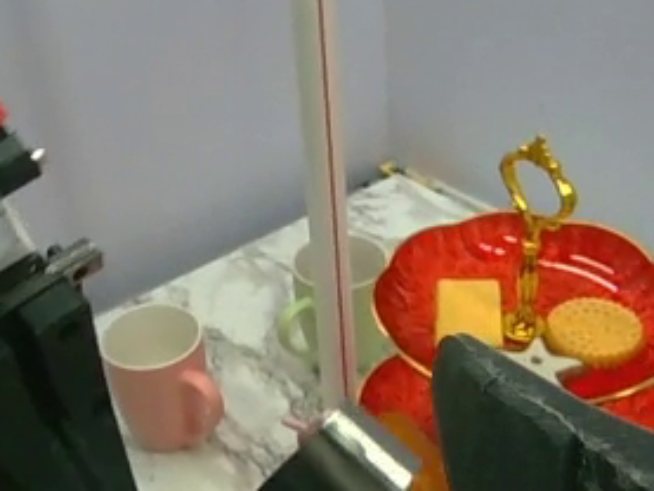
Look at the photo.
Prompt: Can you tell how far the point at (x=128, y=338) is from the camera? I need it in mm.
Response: 749 mm.

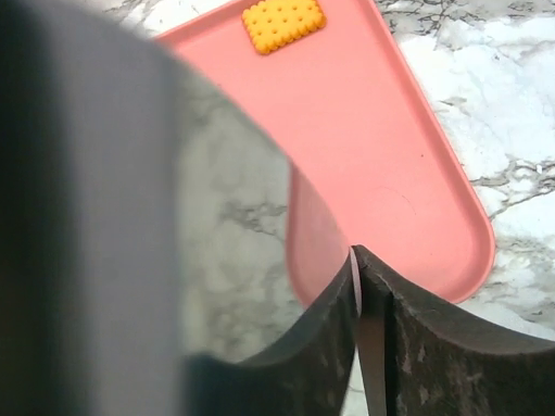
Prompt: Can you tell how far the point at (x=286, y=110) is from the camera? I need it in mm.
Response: 263 mm.

